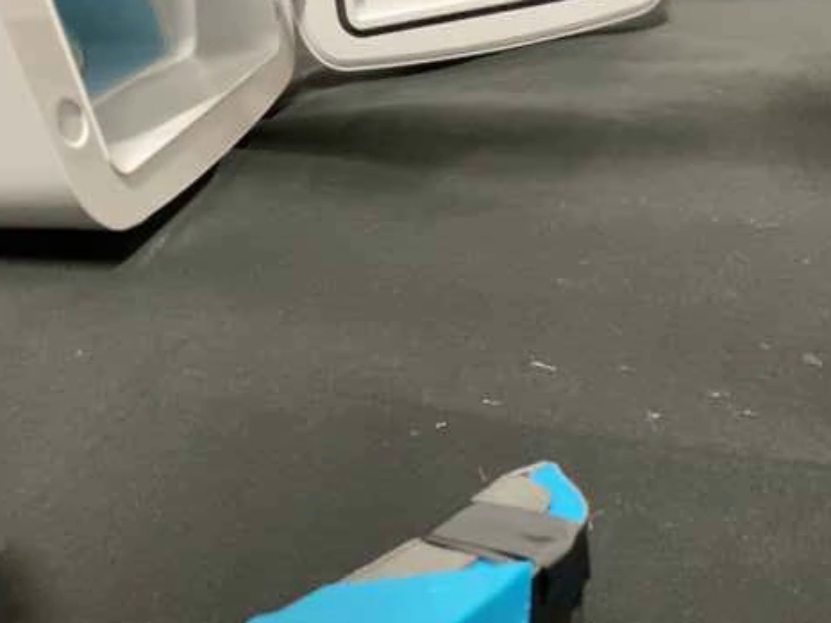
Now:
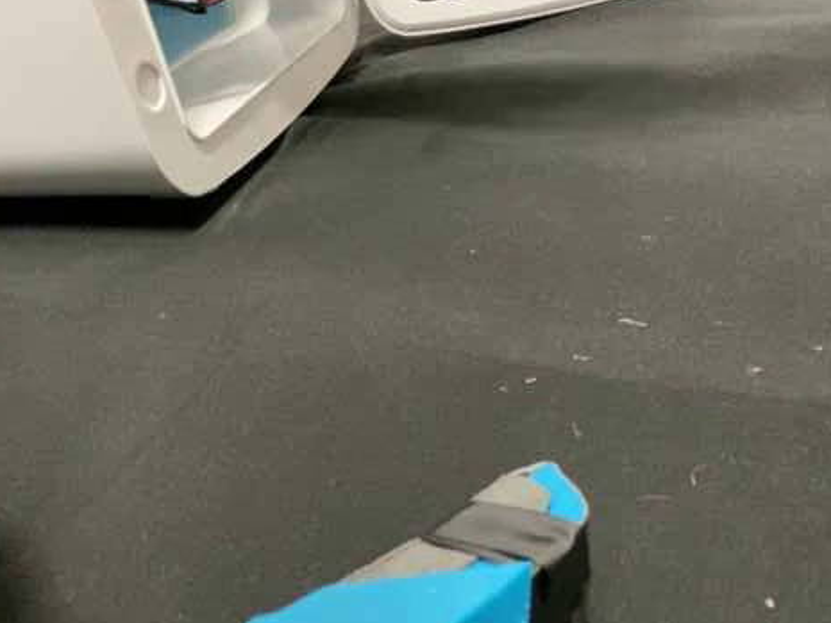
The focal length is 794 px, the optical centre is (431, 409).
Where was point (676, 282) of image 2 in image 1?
[586, 327]
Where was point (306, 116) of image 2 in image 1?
[235, 151]
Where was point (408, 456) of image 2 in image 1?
[319, 501]
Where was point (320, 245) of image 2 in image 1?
[244, 282]
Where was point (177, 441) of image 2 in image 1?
[86, 486]
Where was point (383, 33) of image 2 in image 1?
[317, 67]
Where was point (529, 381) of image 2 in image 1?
[441, 424]
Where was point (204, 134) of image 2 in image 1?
[129, 169]
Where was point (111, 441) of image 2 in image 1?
[17, 486]
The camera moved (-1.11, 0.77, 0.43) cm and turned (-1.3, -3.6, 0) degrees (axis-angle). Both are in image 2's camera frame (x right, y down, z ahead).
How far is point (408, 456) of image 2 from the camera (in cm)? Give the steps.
Same point in image 1: (319, 501)
Lens distortion: small
With the camera's turn undone = (319, 501) rotated by (1.3, 3.6, 0) degrees = (370, 482)
Shift in x = 370 - 408 = -38 px
Pixels from centre = 370 - 431 = -61 px
Depth = (focal length * move right - pixels from centre * move ahead) / shift = (794 * (-1.11) - (-61) * 0.43) / (-38) = (-881.34 - (-26.23)) / (-38) = -855.11 / (-38) = 22.5 cm
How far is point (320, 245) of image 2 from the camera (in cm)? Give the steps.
Same point in image 1: (244, 282)
Lens distortion: small
With the camera's turn undone = (244, 282) rotated by (1.3, 3.6, 0) degrees = (295, 265)
Shift in x = 295 - 320 = -25 px
Pixels from centre = 295 - 431 = -136 px
Depth = (focal length * move right - pixels from centre * move ahead) / shift = (794 * (-1.11) - (-136) * 0.43) / (-25) = (-881.34 - (-58.48)) / (-25) = -822.86 / (-25) = 32.9 cm
